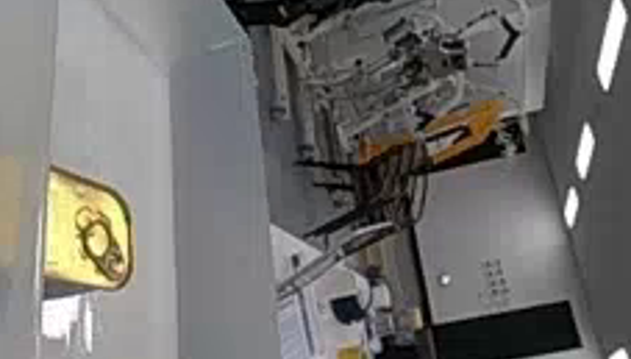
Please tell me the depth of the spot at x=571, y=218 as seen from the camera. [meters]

6.43 meters

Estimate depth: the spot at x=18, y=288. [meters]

0.22 meters

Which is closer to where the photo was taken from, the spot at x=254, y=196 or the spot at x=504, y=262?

The spot at x=254, y=196

